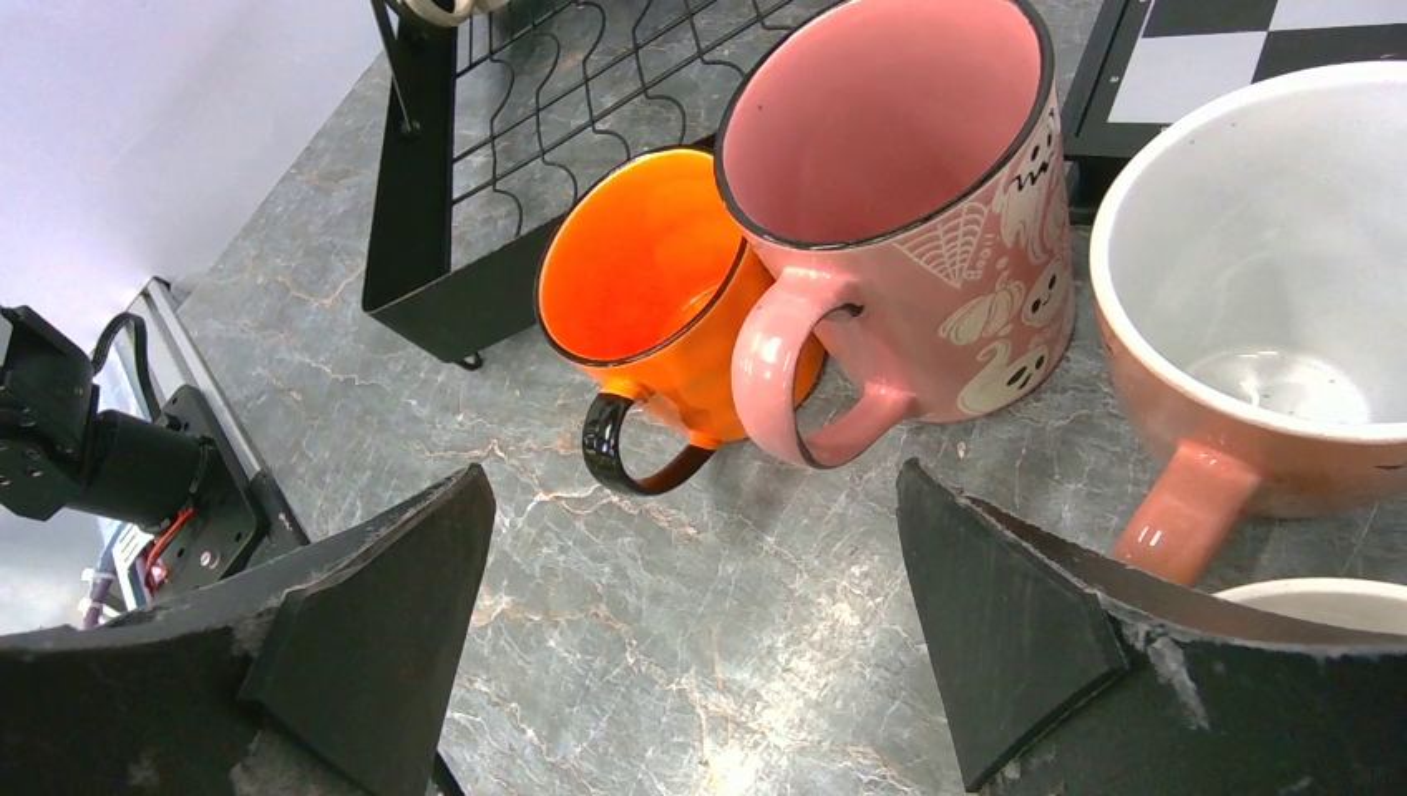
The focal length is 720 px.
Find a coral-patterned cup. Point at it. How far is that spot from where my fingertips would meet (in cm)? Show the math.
Where the fingertips would meet: pixel (692, 481), depth ≈ 15.0 cm
Coral-patterned cup: pixel (891, 173), depth ≈ 24.1 cm
Forward = object depth - fingertip depth = 24.1 - 15.0 = 9.1 cm
Right of the fingertips ≈ 6.6 cm
Down from the fingertips ≈ -9.3 cm
Total distance = √(forward² + right² + down²) = √(9.1² + 6.6² + (-9.3)²) = 14.6 cm
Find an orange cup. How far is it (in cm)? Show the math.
Location: (652, 277)
Edges: (614, 171), (708, 460)
Size in pixels = √((708 - 614)² + (460 - 171)²) = 304 px
True size ≈ 11.6 cm
Depth = focal length × true size / size in pixels = 720 × 11.6 / 304 = 27.5 cm
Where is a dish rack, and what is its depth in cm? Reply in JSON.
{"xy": [559, 87], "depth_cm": 44.9}
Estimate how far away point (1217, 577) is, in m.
0.204
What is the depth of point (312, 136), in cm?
66.5
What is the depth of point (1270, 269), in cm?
18.9
